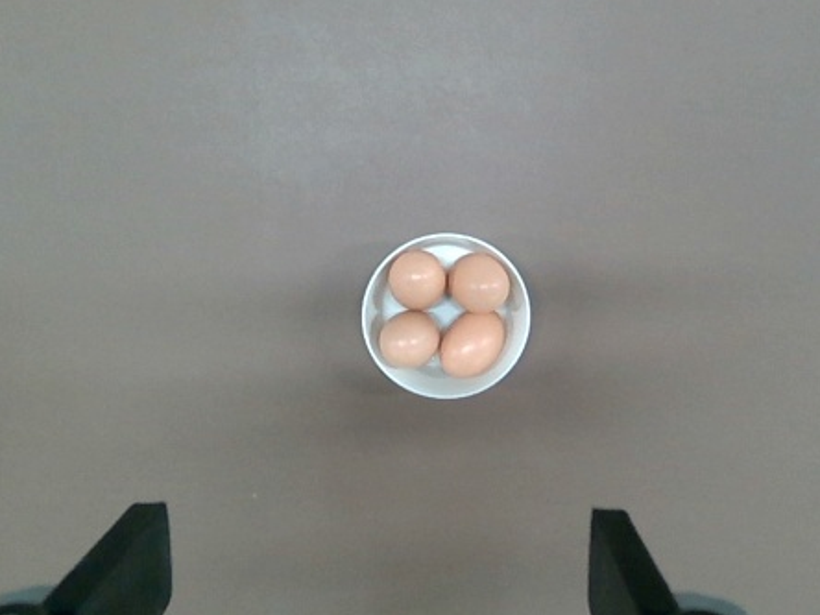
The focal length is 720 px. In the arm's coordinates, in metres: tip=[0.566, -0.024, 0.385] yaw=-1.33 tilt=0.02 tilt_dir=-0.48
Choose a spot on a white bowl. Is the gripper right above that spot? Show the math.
White bowl: pixel (431, 381)
Where the gripper would land: (407, 299)
Gap right in the image ≈ 0.016 m
Gap up in the image ≈ -0.063 m
Image right, in the arm's axes = (cos(yaw), sin(yaw)) = (cos(-1.33), sin(-1.33)) = (0.238, -0.971)
Image up, in the arm's axes = (-sin(yaw), cos(yaw)) = (0.971, 0.238)
Move = gap right × image right + gap up × image up = 0.016 × (0.238, -0.971) + (-0.063) × (0.971, 0.238) = (-0.057, -0.031) m
New position = tip + move = (0.566, -0.024) + (-0.057, -0.031) = (0.509, -0.055) m
Distance to move = √((-0.057)² + (-0.031)²) = 0.065 m
Lined up (within 0.02 m)? 0.065 ≥ 0.02, so no
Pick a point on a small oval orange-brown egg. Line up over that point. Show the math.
Small oval orange-brown egg: pixel (471, 344)
Where the gripper would land: (407, 299)
Gap right in the image ≈ 0.045 m
Gap up in the image ≈ -0.034 m
Image right, in the arm's axes = (cos(yaw), sin(yaw)) = (cos(-1.33), sin(-1.33)) = (0.238, -0.971)
Image up, in the arm's axes = (-sin(yaw), cos(yaw)) = (0.971, 0.238)
Move = gap right × image right + gap up × image up = 0.045 × (0.238, -0.971) + (-0.034) × (0.971, 0.238) = (-0.022, -0.052) m
New position = tip + move = (0.566, -0.024) + (-0.022, -0.052) = (0.544, -0.076) m
Distance to move = √((-0.022)² + (-0.052)²) = 0.056 m
Lined up before moving (within 0.02 m)? 0.056 ≥ 0.02, so no
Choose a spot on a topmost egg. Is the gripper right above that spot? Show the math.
Topmost egg: pixel (418, 274)
Where the gripper would land: (407, 299)
Gap right in the image ≈ 0.007 m
Gap up in the image ≈ 0.018 m
Image right, in the arm's axes = (cos(yaw), sin(yaw)) = (cos(-1.33), sin(-1.33)) = (0.238, -0.971)
Image up, in the arm's axes = (-sin(yaw), cos(yaw)) = (0.971, 0.238)
Move = gap right × image right + gap up × image up = 0.007 × (0.238, -0.971) + 0.018 × (0.971, 0.238) = (0.019, -0.003) m
New position = tip + move = (0.566, -0.024) + (0.019, -0.003) = (0.585, -0.027) m
Distance to move = √(0.019² + (-0.003)²) = 0.019 m
Lined up (within 0.02 m)? 0.019 < 0.02, so yes
